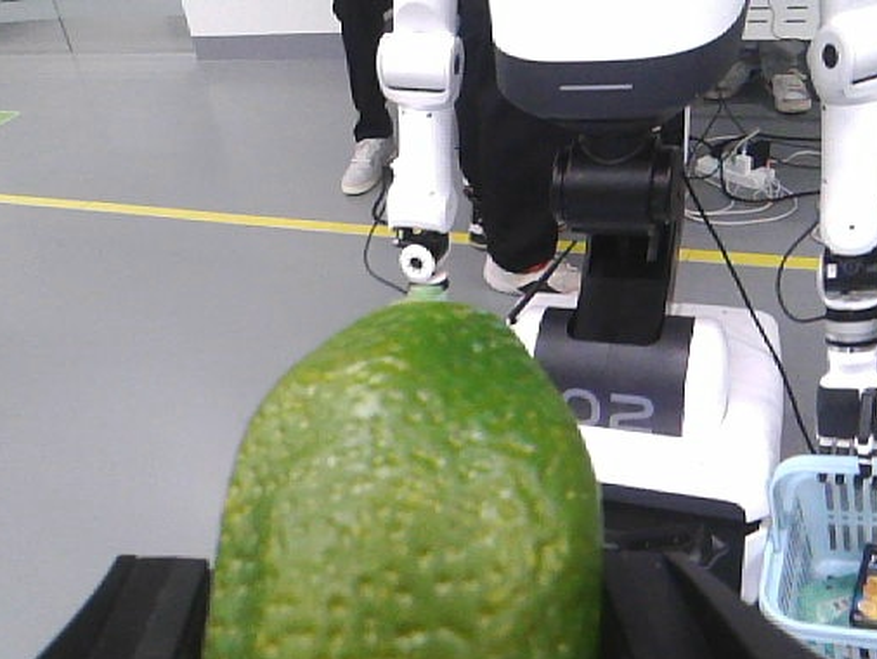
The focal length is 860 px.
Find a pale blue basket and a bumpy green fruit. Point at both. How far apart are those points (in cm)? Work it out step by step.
Pale blue basket: at (827, 512), depth ≈ 121.9 cm
Bumpy green fruit: at (401, 649), depth ≈ 9.8 cm
Gap in the image plane ≈ 62.7 cm
Depth gap = 121.9 - 9.8 = 112.1 cm
Straight-line distance = √(gap in the image plane² + depth gap²) = √(62.7² + 112.1²) = 128.4 cm
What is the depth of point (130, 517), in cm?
170.8
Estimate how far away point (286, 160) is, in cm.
305.7
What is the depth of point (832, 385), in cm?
106.5
